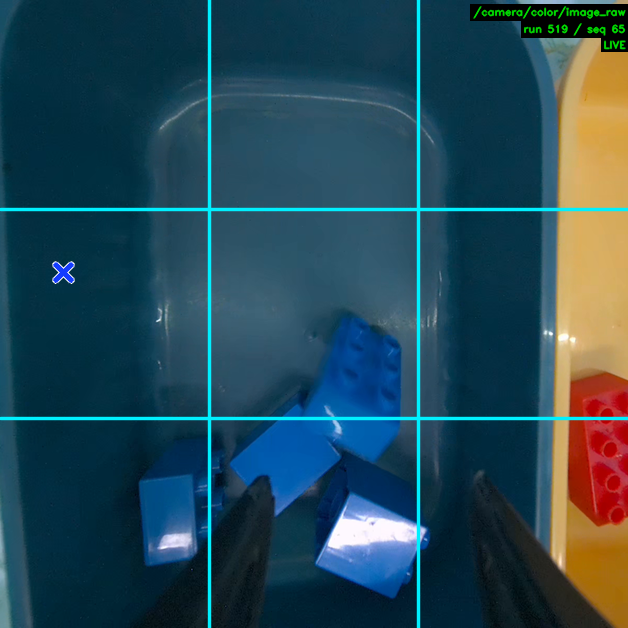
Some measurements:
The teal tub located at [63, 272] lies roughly 11.4 centimetres from the fingertips.
